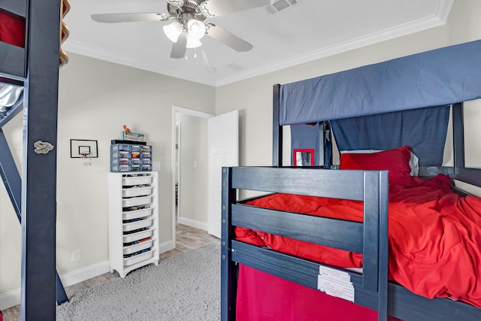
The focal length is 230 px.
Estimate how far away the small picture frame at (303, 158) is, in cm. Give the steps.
Endpoints: (292, 157), (314, 157)
Real size ≈ 26.3 cm
Apparent size = 314 − 292 = 22 px
Depth = focal length × real size / apparent size = 230 × 26.3 / 22 = 275.0 cm
